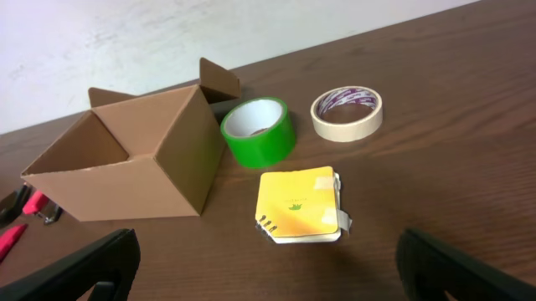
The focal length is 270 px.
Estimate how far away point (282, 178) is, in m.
0.300
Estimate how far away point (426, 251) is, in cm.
7.7
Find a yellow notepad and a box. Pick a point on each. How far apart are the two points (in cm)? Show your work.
Yellow notepad: at (298, 193), depth ≈ 27.9 cm
Box: at (127, 167), depth ≈ 26.5 cm
Gap across the image ≈ 17.1 cm
Depth gap = 27.9 − 26.5 = 1.4 cm
Straight-line distance = √(gap across the image² + depth gap²) = √(17.1² + 1.4²) = 17.2 cm
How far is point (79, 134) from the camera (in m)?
0.376
